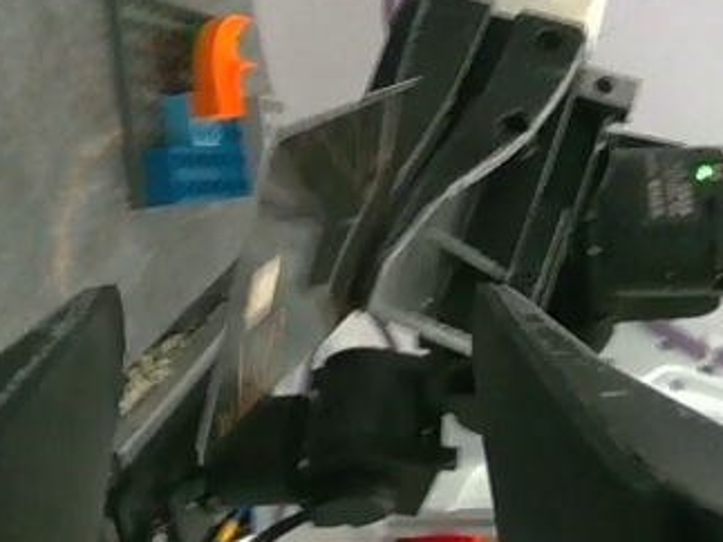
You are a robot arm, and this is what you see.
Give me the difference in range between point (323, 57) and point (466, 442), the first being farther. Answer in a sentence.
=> How much farther point (323, 57) is than point (466, 442) from the camera: 11 in.
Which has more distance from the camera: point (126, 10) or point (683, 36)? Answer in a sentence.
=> In this photo, of point (683, 36) and point (126, 10), the more distant one is point (683, 36).
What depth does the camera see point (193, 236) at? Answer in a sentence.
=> The distance from the camera to point (193, 236) comes out to 24 in.
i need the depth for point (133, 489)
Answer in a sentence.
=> The estimated depth of point (133, 489) from the camera is 19 in.
